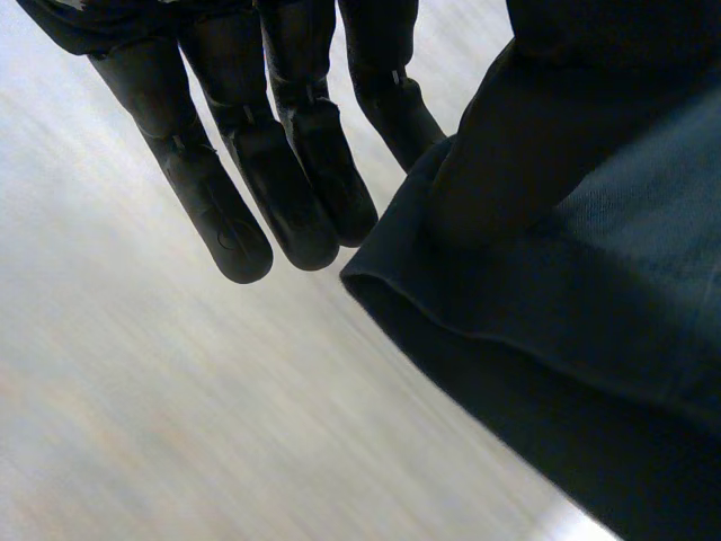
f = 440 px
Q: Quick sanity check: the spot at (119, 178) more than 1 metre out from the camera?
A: nope
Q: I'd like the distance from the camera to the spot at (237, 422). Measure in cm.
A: 51.3 centimetres
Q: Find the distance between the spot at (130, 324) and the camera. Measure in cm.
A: 52.3 centimetres
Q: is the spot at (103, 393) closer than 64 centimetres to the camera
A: yep
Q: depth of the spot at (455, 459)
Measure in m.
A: 0.544 metres
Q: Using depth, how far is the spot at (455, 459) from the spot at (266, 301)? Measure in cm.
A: 30.6 centimetres
